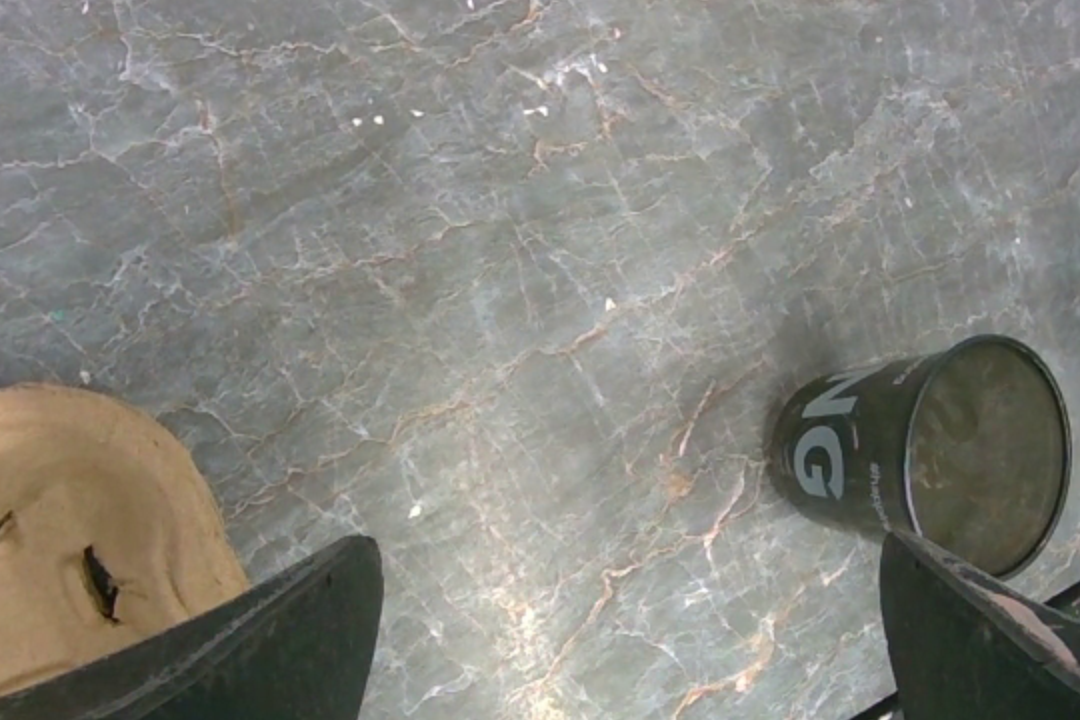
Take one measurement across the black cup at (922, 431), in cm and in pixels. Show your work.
Physical size ≈ 10.9 cm
Endpoints: (796, 392), (1069, 478)
Size in the image = √((1069 − 796)² + (478 − 392)²) = 286 px
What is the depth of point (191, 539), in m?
0.202
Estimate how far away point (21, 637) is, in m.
0.214
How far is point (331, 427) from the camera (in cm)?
28.5
